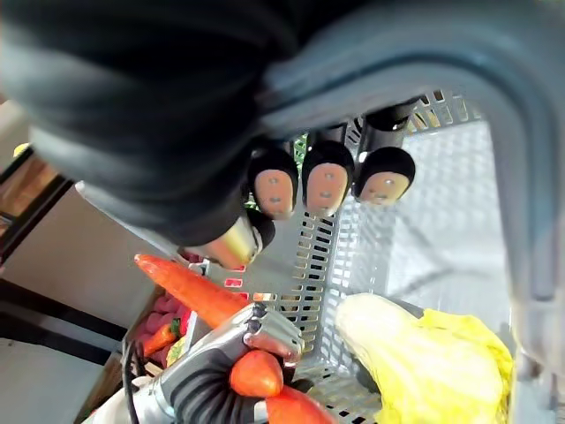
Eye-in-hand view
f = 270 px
Tell me the distance from the camera to the surface at (x=454, y=193). I need it in mm. No need to be exact.
283 millimeters
Say the depth of the surface at (x=139, y=154). I need it in mm. No need to be exact.
55 millimeters
Distance of the surface at (x=327, y=279) from the lens in mm? No need to be exact.
371 millimeters
How far into the scene is the surface at (x=289, y=133), counting from the camera in mm? No need to be exact.
71 millimeters
Check if the surface at (x=274, y=263) is closer to camera than the surface at (x=410, y=170). Answer yes or no.
no
What depth would a depth sensor at the camera report for the surface at (x=471, y=279) in mm? No need to be exact.
266 millimeters
